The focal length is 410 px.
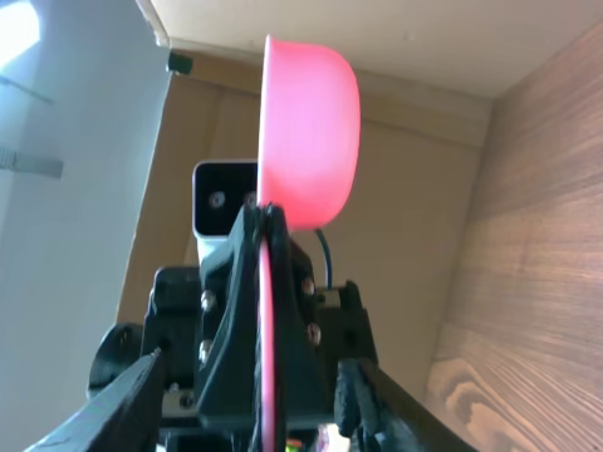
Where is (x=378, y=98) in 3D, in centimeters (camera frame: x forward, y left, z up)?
(91.7, -16.7, 28.0)

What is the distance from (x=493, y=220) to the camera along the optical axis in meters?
0.81

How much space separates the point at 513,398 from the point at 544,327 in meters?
0.12

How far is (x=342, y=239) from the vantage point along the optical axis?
930 millimetres

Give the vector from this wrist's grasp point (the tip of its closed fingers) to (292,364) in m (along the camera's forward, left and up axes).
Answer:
(0.039, -0.007, -0.011)

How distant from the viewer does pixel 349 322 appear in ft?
0.64

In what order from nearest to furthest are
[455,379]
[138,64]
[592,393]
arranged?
[592,393] < [455,379] < [138,64]

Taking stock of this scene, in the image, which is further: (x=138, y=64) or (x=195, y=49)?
(x=138, y=64)

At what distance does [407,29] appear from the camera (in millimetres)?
732

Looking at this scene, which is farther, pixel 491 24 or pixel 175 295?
pixel 491 24

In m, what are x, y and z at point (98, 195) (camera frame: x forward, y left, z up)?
(2.408, 1.261, 0.192)

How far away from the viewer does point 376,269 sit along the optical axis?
0.93 meters

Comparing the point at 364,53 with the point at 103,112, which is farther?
the point at 103,112

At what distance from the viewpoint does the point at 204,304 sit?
0.534 ft

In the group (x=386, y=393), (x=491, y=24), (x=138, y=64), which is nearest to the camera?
(x=386, y=393)

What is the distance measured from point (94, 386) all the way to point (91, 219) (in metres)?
2.50

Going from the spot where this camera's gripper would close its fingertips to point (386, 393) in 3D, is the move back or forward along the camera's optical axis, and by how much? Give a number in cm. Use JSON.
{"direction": "back", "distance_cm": 2.0}

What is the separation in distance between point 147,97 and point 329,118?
255.4cm

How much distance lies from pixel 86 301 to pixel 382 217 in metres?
2.21

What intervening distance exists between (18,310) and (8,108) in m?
1.28

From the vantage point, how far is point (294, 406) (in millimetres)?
143

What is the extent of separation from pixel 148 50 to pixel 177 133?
1.79 metres

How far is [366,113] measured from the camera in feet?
3.02

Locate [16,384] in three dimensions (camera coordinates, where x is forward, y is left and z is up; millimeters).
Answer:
(2445, 1847, -1036)

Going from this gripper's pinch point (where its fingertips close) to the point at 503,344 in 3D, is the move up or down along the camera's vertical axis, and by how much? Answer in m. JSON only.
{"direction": "down", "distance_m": 0.150}

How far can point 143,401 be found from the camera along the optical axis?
0.07 metres

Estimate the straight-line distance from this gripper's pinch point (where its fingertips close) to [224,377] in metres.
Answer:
0.04
